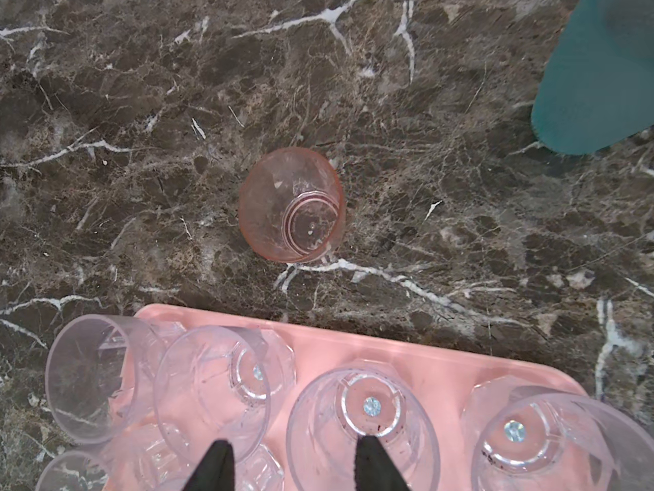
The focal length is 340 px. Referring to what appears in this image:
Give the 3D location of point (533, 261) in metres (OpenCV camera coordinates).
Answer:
(0.150, 0.012, 0.268)

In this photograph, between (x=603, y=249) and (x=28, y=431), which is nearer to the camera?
(x=603, y=249)

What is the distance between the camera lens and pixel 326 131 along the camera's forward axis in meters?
0.315

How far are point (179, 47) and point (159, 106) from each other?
6.2 centimetres

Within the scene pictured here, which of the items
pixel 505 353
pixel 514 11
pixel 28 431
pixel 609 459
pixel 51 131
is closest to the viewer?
pixel 609 459

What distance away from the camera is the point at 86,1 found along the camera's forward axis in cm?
39.7

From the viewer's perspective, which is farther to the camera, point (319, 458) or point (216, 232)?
point (216, 232)

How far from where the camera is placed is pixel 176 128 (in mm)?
348

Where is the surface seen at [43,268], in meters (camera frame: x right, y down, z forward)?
(-0.326, 0.025, 0.361)

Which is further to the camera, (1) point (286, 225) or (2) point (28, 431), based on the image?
(2) point (28, 431)

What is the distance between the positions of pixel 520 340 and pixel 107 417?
315mm

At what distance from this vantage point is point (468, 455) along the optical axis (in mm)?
253

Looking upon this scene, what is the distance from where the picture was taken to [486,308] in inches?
10.60

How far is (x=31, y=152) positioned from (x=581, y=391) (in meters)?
0.578

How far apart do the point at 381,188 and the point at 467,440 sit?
19.0cm

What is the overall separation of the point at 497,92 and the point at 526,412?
0.225 metres

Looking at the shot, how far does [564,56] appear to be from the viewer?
0.702 ft

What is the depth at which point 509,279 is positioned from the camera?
26.9 centimetres

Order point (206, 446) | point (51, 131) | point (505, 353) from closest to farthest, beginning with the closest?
1. point (206, 446)
2. point (505, 353)
3. point (51, 131)

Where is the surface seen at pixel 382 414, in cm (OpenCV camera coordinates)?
(4.2, 12.2, 26.4)

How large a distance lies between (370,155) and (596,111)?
0.483 ft

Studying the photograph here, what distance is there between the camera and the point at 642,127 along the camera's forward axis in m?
0.221

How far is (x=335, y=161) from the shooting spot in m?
0.310
